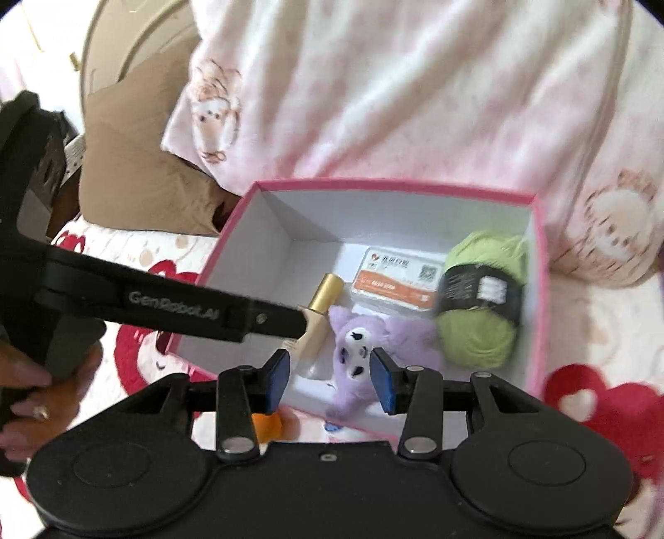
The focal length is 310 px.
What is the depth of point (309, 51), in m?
0.24
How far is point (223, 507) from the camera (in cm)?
4.0
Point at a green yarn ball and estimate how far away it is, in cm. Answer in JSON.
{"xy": [476, 337], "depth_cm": 21.7}
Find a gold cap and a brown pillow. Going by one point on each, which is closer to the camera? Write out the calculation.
Gold cap: pixel (330, 287), depth ≈ 32.1 cm
Brown pillow: pixel (135, 186), depth ≈ 47.4 cm
Compare the depths: 32.1 < 47.4
Answer: gold cap
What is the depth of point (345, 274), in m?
0.35
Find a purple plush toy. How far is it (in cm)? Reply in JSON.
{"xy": [409, 339], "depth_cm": 24.8}
